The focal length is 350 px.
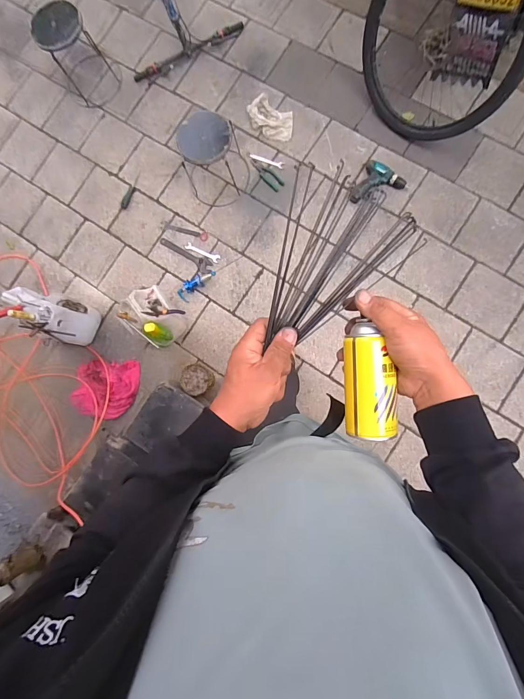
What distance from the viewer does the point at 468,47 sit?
4.119 feet

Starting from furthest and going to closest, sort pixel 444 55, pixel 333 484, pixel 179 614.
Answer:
pixel 444 55 > pixel 333 484 > pixel 179 614

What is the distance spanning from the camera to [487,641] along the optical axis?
185 mm

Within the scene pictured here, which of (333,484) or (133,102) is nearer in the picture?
(333,484)

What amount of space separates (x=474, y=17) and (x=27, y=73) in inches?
76.83

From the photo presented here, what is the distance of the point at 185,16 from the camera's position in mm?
1635

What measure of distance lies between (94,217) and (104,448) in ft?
3.554

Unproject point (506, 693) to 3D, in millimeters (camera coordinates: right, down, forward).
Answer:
(113, 160, 163)

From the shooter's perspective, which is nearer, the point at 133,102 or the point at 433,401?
the point at 433,401

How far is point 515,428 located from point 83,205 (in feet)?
6.897

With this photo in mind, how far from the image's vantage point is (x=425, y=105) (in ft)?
4.682

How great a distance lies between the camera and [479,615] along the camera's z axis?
7.90 inches

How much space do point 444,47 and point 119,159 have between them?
54.51 inches

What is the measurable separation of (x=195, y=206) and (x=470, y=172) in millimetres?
1187

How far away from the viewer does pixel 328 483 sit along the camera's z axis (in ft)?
1.027

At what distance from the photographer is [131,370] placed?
1543 millimetres

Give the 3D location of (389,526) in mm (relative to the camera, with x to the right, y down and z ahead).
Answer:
(96, 133, 264)

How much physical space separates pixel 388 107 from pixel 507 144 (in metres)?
0.521

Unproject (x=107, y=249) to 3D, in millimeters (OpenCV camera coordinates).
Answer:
(-711, -461, 1616)

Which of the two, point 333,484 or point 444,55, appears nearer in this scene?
point 333,484

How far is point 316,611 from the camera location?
0.618ft

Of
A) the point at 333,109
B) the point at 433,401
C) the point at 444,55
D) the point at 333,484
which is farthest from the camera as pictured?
the point at 333,109

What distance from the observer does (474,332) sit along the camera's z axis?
1.417m
